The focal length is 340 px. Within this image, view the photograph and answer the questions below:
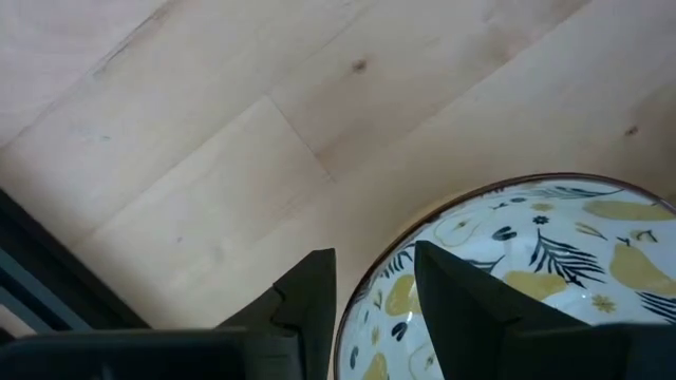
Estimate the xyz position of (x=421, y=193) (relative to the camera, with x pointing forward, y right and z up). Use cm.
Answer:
(14.6, 3.5, 0.0)

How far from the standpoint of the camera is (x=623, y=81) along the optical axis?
0.446 feet

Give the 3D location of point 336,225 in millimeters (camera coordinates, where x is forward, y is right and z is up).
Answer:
(149, -2, -14)

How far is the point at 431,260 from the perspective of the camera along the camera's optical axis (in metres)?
0.09

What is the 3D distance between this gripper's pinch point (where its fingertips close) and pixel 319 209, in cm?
4.4

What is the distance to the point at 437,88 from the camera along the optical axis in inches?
5.28

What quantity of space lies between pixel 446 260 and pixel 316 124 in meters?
0.07

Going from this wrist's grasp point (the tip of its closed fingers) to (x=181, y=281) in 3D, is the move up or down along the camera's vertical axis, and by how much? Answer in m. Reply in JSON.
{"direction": "down", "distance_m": 0.021}

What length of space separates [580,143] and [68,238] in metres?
0.22

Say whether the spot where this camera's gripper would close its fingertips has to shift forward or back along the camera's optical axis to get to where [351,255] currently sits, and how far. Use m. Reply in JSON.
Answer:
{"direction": "forward", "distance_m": 0.044}

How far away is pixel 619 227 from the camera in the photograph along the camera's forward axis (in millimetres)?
113

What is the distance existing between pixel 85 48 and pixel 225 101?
5.3cm

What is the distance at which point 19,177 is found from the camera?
138 millimetres

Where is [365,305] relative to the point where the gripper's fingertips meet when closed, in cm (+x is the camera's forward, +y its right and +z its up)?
(1.9, -0.1, -2.3)

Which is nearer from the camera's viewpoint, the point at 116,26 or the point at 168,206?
the point at 116,26

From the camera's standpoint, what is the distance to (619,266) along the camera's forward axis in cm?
11.8

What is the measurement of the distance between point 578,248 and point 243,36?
0.14 metres

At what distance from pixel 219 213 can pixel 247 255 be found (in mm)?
23

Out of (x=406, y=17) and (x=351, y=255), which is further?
(x=351, y=255)

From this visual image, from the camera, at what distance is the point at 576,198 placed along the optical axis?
0.12 metres

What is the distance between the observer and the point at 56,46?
12.4 centimetres

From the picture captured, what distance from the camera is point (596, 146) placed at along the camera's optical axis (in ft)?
0.47

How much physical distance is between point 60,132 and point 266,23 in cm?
9.2

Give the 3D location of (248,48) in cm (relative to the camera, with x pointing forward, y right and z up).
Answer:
(12.7, -3.4, 5.4)

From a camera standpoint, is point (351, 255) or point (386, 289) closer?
point (386, 289)
